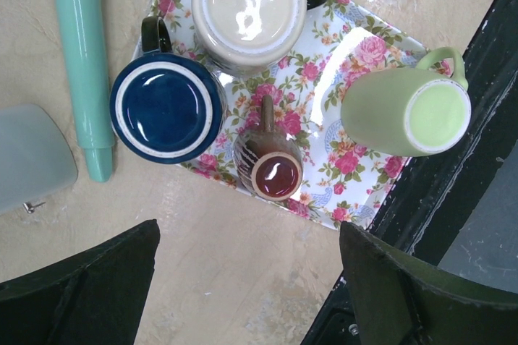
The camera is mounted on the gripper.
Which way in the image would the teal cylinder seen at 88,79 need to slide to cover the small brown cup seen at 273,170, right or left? right
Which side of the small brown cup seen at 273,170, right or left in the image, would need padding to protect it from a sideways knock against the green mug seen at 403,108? right
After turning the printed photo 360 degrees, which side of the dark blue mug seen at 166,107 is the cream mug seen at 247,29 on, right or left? right
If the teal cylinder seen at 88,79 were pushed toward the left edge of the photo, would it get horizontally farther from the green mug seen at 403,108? yes
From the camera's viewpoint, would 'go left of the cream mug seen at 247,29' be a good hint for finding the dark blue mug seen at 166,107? yes
